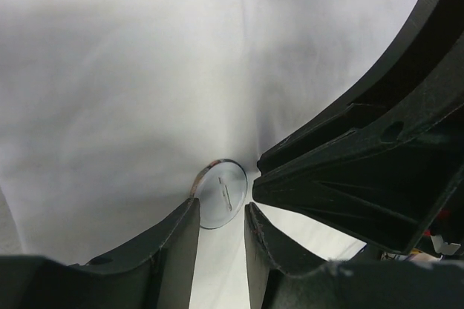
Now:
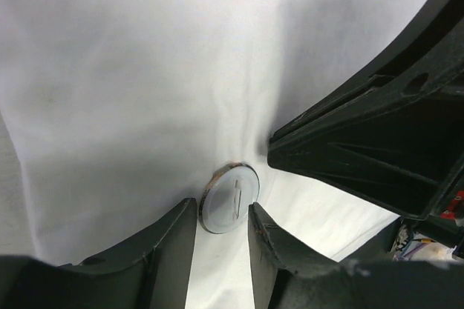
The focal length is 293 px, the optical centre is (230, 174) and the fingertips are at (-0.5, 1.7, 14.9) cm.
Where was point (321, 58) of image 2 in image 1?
[289, 89]
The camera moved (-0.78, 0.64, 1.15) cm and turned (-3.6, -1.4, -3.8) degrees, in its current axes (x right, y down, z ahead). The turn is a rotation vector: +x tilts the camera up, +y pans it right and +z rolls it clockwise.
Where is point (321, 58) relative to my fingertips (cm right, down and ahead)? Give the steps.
Same point in image 1: (289, 89)
Lens distortion: small, but there's too little parallax to triangulate reliably
Depth ≈ 17.0 cm
Right of the camera = (x - centre x) * depth / focal length = (321 - 230) * 17.0 / 293 = 5.3 cm
Down from the camera = (y - centre y) * depth / focal length = (58 - 174) * 17.0 / 293 = -6.7 cm
From the fingertips = (right, down, depth) - fingertips = (5.3, -6.7, 17.0) - (-0.5, 1.7, 14.9) = (5.8, -8.4, 2.1) cm
Between the fingers? no
